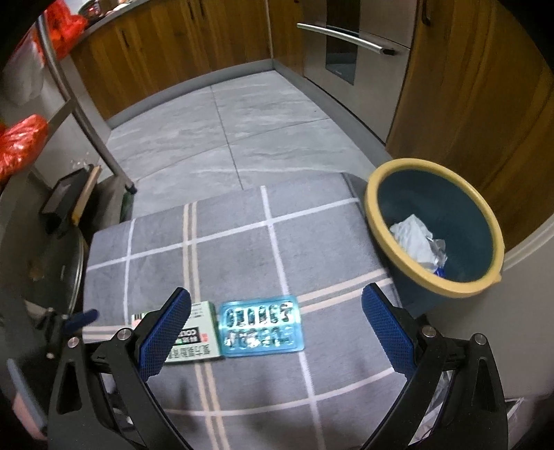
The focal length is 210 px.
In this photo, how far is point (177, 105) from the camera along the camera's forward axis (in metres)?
1.03

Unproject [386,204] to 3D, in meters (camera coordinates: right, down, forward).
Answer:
(0.208, -0.047, 0.366)

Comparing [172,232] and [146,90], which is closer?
[172,232]

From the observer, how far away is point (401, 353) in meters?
0.06

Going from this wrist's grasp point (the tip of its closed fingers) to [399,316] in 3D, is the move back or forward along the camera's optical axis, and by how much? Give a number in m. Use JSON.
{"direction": "back", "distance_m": 0.054}

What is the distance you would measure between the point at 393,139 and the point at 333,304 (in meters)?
0.50

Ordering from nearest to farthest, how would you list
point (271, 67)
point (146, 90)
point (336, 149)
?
point (336, 149) → point (146, 90) → point (271, 67)

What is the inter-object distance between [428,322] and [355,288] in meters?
0.36

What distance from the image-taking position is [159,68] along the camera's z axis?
0.86m

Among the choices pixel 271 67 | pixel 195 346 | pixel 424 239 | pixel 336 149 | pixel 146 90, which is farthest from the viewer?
pixel 271 67

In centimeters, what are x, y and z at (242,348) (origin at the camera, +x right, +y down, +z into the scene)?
(-4.0, 13.9, 21.9)

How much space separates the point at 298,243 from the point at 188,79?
1347 mm

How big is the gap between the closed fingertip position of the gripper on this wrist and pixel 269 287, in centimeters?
13.8

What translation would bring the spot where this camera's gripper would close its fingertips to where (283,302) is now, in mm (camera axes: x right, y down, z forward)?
(6, 51, 115)

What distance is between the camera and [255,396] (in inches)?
7.61

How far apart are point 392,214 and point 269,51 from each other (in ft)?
4.30

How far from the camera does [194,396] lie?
192 mm

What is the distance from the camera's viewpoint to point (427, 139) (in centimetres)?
37.8

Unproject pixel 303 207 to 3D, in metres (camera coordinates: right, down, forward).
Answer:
(0.039, -0.031, 0.314)

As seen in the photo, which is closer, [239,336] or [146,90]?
[239,336]

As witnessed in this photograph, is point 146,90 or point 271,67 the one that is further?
point 271,67

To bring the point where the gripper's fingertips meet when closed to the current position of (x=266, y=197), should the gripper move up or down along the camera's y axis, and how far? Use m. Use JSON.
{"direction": "up", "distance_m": 0.086}

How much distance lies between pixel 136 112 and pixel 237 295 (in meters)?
1.48

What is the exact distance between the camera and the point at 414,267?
0.20m

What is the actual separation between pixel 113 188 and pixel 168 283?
1.767 ft

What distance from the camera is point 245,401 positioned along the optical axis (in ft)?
0.62

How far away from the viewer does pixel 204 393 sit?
19.6cm
